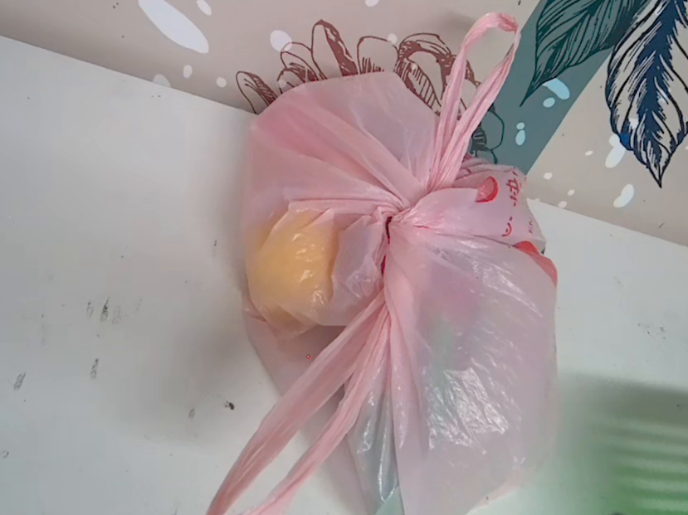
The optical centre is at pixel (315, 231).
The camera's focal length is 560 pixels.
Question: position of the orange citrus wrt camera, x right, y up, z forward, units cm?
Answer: -1.3, -2.4, 35.6

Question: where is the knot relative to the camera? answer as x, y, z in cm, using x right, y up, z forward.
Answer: 5.4, 0.7, 34.4

